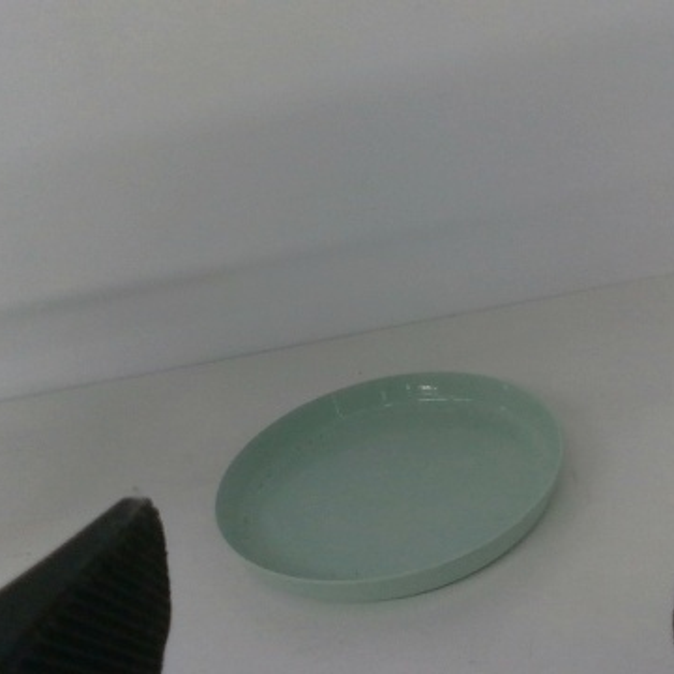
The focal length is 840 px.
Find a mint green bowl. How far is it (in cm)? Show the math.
Pixel: (388, 487)
Edges: (221, 530), (561, 445)
Size in the image = sqrt((561 - 221)^2 + (530 - 445)^2) = 350 px
Physical size: about 18.0 cm
Depth = focal length * physical size / size in the image = 840 * 18.0 / 350 = 43.2 cm
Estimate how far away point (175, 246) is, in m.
0.622
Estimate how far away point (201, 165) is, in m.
0.596
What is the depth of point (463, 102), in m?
0.575
